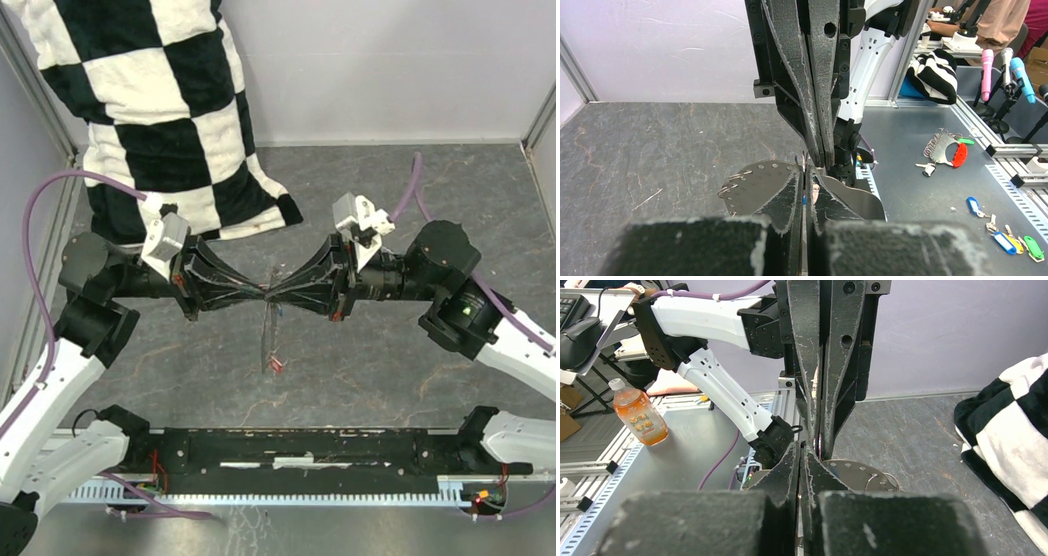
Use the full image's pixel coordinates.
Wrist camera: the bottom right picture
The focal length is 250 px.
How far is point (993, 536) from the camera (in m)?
0.439
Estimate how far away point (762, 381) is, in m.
0.815
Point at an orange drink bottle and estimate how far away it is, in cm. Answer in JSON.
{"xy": [638, 415], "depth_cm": 64.7}
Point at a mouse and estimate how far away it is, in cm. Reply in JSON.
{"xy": [580, 334], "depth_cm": 40.9}
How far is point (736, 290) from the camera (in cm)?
62.0
